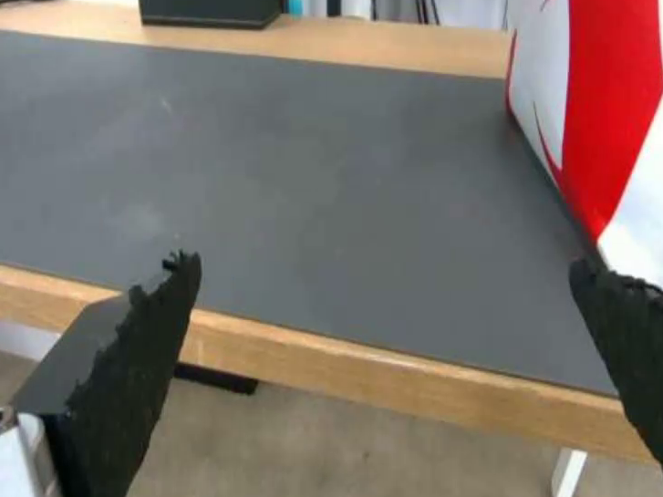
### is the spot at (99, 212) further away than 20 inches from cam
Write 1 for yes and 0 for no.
0

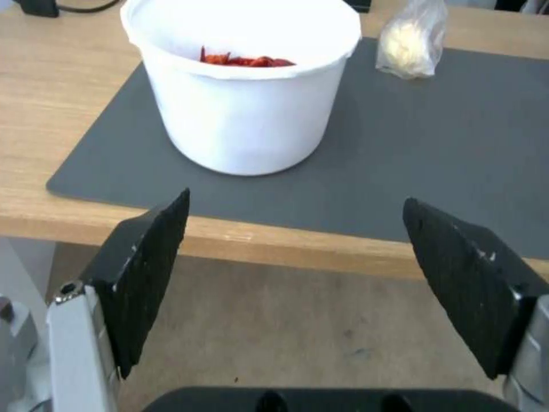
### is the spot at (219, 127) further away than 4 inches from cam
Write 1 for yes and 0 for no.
1

